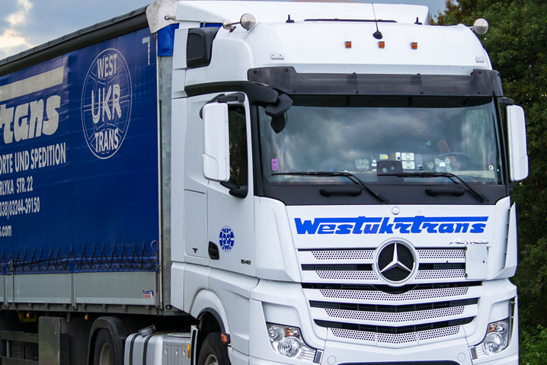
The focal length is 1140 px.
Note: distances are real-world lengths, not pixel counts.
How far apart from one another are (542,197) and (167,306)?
2049 cm

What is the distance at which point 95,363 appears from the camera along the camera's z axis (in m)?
12.8

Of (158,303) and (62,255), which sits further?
(62,255)

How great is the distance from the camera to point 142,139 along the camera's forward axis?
11.7 m

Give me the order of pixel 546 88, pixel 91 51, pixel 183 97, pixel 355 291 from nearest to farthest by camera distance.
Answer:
pixel 355 291 → pixel 183 97 → pixel 91 51 → pixel 546 88

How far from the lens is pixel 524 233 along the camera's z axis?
30048 millimetres

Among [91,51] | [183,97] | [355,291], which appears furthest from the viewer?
[91,51]

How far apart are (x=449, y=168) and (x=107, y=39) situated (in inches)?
182

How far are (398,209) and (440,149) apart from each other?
0.76 meters

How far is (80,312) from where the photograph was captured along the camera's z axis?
43.5 feet

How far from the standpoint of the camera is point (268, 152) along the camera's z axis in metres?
9.46

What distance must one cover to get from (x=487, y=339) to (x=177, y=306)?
303 centimetres

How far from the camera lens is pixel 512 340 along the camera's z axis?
9.93 meters

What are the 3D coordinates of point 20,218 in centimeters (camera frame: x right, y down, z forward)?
(-332, 47, 1491)

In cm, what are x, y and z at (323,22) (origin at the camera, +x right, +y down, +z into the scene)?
(45, -143, 1019)

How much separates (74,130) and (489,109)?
213 inches

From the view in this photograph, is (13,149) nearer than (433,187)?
No

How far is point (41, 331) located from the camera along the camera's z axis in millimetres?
14447

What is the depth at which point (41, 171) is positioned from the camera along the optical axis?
14272 millimetres

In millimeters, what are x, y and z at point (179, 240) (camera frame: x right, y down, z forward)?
(-917, 564, 11077)

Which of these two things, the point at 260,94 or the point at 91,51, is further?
the point at 91,51

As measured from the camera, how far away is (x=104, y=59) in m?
12.7

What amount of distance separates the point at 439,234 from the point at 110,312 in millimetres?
4482
